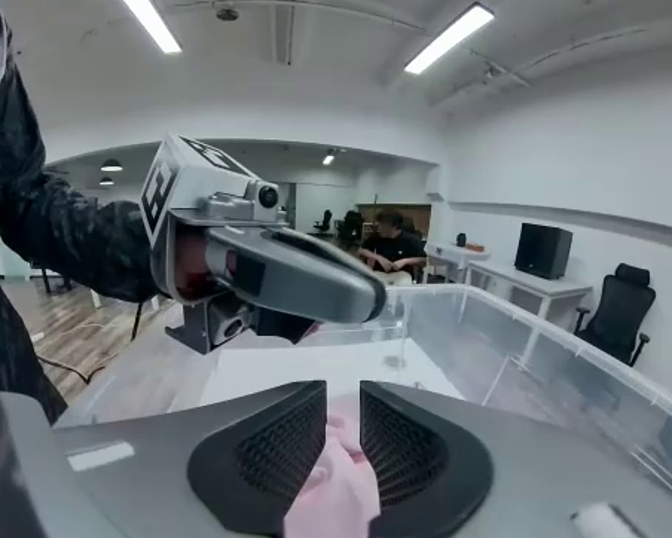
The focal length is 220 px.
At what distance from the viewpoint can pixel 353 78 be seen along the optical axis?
9.158 feet

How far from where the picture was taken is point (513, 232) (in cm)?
242.4

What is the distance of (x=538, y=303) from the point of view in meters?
2.07

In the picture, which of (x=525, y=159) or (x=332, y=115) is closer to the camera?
(x=525, y=159)

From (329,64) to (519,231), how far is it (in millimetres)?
3536

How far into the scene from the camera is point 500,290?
265.8cm

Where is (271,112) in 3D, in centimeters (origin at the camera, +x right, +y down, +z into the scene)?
(-92.2, -220.4, 272.8)

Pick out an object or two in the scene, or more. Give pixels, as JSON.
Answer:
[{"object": "pink cloth", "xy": [332, 507]}]

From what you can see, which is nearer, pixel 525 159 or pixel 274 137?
pixel 525 159

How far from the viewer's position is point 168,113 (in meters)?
2.38

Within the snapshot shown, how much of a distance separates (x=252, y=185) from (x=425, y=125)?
4148 millimetres

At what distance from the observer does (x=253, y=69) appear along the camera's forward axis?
2.47 m

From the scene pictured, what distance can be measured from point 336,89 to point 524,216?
3121mm

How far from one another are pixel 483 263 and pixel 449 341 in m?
2.21

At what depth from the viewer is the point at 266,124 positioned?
276.6 centimetres

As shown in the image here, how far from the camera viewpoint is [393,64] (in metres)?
2.50

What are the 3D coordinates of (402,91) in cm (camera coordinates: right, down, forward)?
(104.8, -287.7, 298.1)
